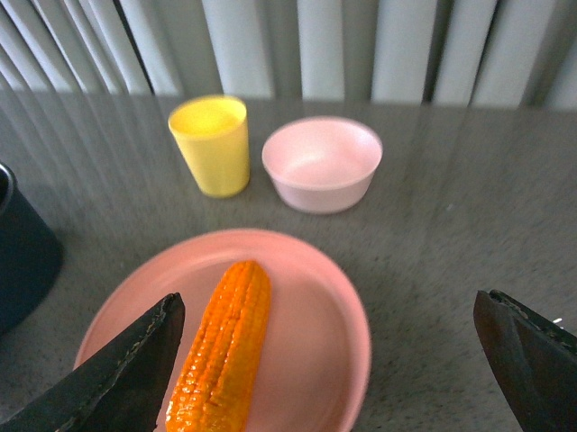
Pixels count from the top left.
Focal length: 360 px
TCP vertical move in camera frame for the corn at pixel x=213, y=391 ... Down.
fingertips to the small pink bowl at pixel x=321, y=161 along approach axis ... 13.2 inches.
fingertips → the yellow cup ... 11.0 inches.
fingertips → the pink plate at pixel x=315, y=362 ... 6.8 inches.
the corn lateral displacement from the fingertips ... Left: 2.0 inches.
